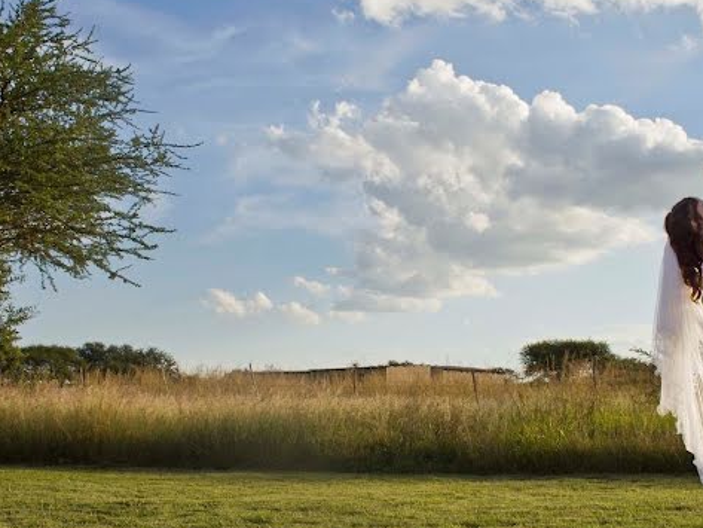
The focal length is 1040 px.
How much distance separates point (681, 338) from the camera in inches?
249

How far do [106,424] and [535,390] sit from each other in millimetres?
7627

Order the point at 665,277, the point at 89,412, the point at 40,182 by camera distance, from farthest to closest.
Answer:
the point at 89,412
the point at 40,182
the point at 665,277

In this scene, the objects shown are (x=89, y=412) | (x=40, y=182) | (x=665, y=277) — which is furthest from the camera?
(x=89, y=412)

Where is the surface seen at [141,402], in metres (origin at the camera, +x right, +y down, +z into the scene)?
(-3.87, 2.58, 19.79)

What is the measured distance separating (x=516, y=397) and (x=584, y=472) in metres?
3.76

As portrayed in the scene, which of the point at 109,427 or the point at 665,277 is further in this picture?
the point at 109,427

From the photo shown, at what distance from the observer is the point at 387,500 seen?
1036 cm

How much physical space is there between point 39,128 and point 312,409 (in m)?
6.42

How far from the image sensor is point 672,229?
19.1 ft

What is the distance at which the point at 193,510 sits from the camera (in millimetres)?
9594

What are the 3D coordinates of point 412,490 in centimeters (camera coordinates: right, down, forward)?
(70, 259, 1190)

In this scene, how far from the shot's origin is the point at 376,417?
57.5 ft

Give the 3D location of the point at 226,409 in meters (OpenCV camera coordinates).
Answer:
(-2.20, 2.60, 18.80)

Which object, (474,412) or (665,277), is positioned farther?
(474,412)

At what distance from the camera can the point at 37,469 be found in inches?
659

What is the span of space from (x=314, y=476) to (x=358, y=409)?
3.33m

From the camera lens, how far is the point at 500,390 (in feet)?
69.0

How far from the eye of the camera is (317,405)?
733 inches

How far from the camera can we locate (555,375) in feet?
65.7

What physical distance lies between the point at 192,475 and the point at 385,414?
366cm

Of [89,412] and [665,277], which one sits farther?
[89,412]

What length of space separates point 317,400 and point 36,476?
5.88 metres
